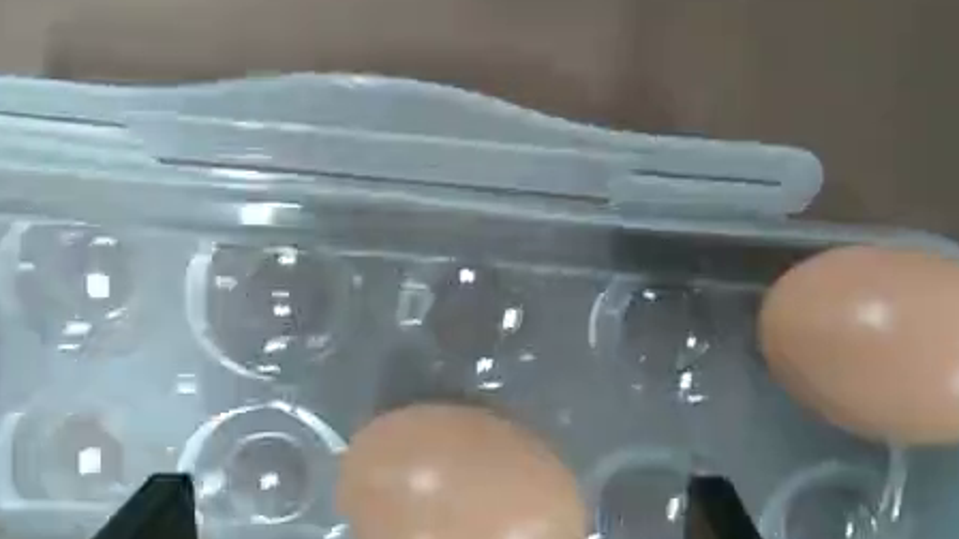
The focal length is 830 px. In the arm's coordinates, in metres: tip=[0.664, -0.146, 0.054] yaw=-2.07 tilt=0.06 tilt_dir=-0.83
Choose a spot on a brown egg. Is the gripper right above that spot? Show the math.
Brown egg: pixel (459, 505)
Where the gripper would land: (451, 441)
Gap right in the image ~ 0.002 m
Gap up in the image ~ -0.012 m
Image right, in the arm's axes = (cos(yaw), sin(yaw)) = (cos(-2.07), sin(-2.07)) = (-0.479, -0.878)
Image up, in the arm's axes = (-sin(yaw), cos(yaw)) = (0.878, -0.479)
Move = gap right * image right + gap up * image up = 0.002 * (-0.479, -0.878) + (-0.012) * (0.878, -0.479) = (-0.011, 0.004) m
New position = tip + move = (0.664, -0.146) + (-0.011, 0.004) = (0.653, -0.142) m
Length of the move = sqrt((-0.011)**2 + 0.004**2) = 0.012 m
Lined up (within 0.02 m)? 0.012 < 0.02, so yes
